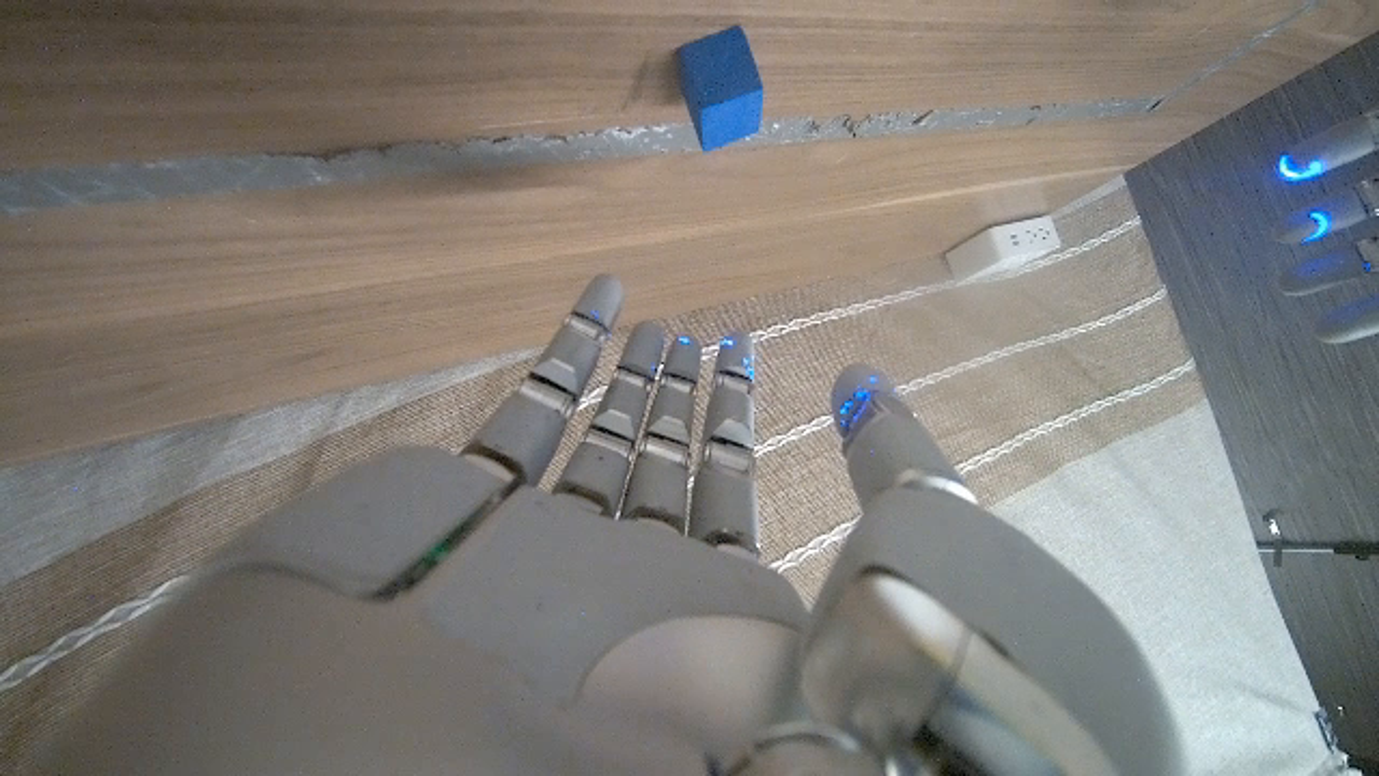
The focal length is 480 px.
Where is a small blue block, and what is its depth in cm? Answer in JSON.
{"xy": [720, 78], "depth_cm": 17.3}
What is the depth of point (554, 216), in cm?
25.1
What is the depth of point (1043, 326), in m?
0.624
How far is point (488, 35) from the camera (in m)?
0.146
